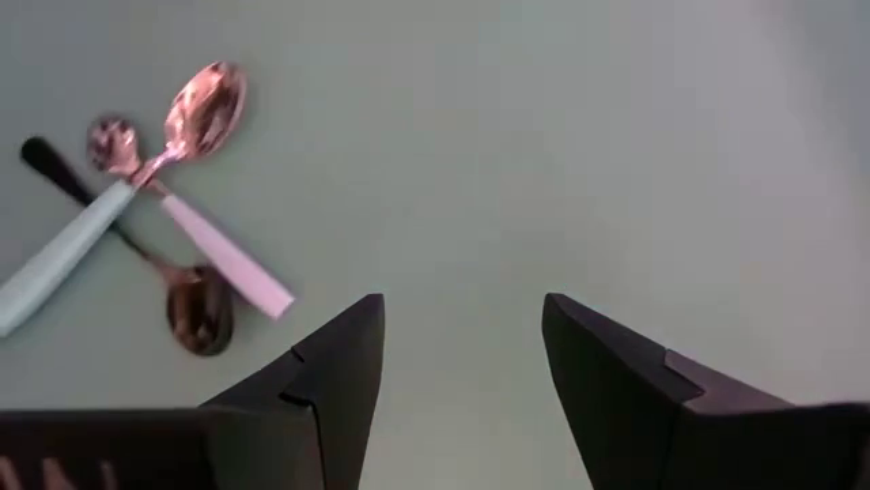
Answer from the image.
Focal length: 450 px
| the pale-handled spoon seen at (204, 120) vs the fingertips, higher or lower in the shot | Higher |
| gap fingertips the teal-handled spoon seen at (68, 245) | 9 in |
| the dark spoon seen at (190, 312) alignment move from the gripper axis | Left: 5 in, then down: 2 in |
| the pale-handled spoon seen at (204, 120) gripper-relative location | Left: 5 in, then up: 1 in, then forward: 5 in |
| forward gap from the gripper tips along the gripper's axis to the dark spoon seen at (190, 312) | 4 in |
